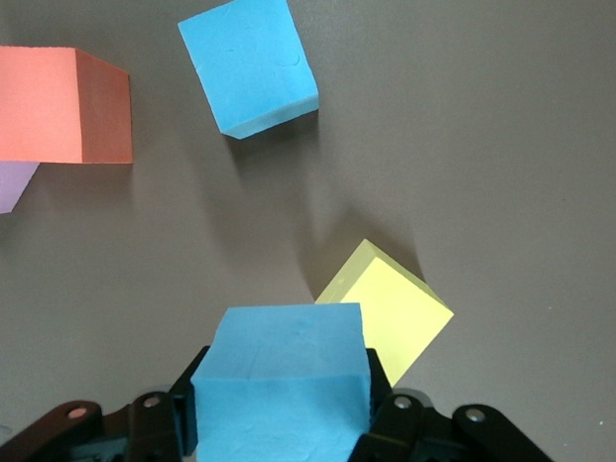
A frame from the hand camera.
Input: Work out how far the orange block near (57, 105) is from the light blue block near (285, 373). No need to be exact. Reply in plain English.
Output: The actual distance between the orange block near (57, 105) and the light blue block near (285, 373) is close to 20 cm.
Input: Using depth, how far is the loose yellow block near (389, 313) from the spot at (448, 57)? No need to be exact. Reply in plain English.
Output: The loose yellow block near (389, 313) and the spot at (448, 57) are 18 cm apart.
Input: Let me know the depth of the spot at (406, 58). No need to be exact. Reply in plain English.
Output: From the viewpoint of this photo, the spot at (406, 58) is 26 cm away.
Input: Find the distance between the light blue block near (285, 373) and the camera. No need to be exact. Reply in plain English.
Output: The camera sees the light blue block near (285, 373) at a depth of 12 cm.
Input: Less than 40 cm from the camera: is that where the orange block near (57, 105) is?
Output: Yes.
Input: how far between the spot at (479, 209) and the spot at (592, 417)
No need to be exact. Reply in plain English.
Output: From the spot at (479, 209) to the spot at (592, 417) it is 20 cm.
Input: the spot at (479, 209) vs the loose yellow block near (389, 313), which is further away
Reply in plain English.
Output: Between the loose yellow block near (389, 313) and the spot at (479, 209), the one that lies farther from the camera is the spot at (479, 209).
